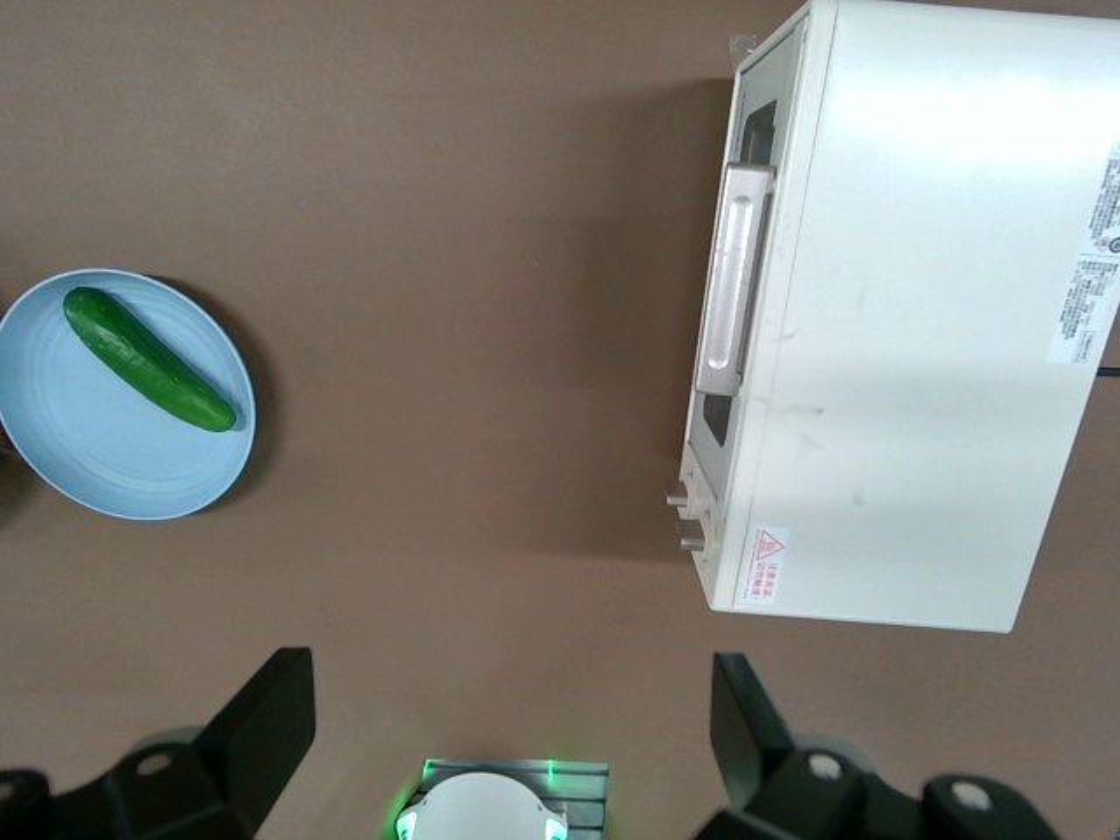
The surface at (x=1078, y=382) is 21.1 cm above the tabletop.
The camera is 58.7 cm above the tabletop.
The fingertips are 45.6 cm off the tabletop.
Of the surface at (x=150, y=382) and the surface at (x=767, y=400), the surface at (x=767, y=400) is higher.
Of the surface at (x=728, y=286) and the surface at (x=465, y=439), the surface at (x=728, y=286) is higher.
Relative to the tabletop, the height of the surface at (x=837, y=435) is 20.8 cm.
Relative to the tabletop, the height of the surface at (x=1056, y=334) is 21.1 cm.
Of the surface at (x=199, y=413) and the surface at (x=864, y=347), the surface at (x=199, y=413) is lower.
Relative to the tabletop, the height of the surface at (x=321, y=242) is 0.0 cm.
